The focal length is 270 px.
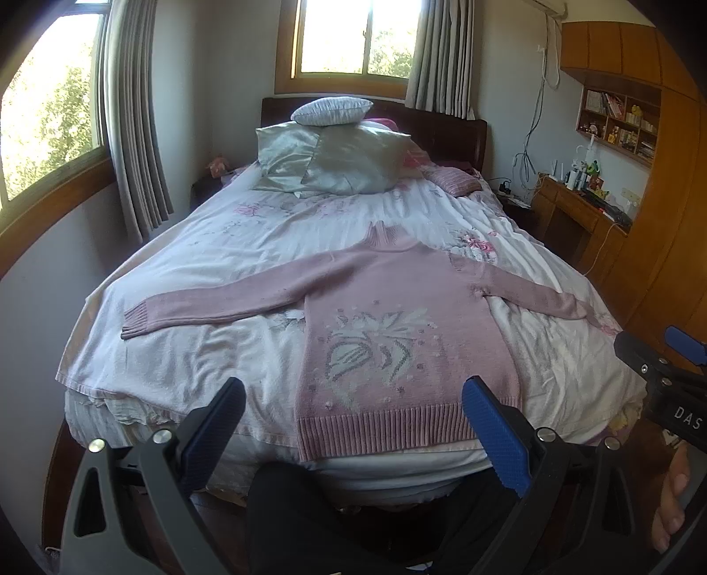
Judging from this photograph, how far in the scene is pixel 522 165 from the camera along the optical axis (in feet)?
6.457

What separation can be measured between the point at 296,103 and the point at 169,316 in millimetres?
1935

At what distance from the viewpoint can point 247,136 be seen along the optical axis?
1.838 m

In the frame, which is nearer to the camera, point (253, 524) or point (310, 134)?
point (253, 524)

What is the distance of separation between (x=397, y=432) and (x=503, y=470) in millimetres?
389

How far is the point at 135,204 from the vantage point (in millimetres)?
984

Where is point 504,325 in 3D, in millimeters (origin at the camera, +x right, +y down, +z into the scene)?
(363, 59, 575)

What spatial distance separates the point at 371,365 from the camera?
490 millimetres

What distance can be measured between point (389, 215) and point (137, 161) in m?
1.280

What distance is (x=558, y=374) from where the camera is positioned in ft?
1.587

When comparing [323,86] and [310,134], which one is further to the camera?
[323,86]

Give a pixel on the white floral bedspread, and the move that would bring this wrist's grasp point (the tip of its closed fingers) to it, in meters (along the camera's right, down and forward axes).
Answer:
(212, 354), offset (-0.261, 0.067, 0.327)

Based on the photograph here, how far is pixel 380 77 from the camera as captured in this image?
5.242 feet

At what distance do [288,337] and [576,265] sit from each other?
2.459m

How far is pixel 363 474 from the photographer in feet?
1.393

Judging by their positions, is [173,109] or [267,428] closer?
[267,428]

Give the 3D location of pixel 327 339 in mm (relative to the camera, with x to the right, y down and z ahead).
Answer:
(-47, 76, 523)

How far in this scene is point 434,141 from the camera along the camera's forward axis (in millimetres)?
1810
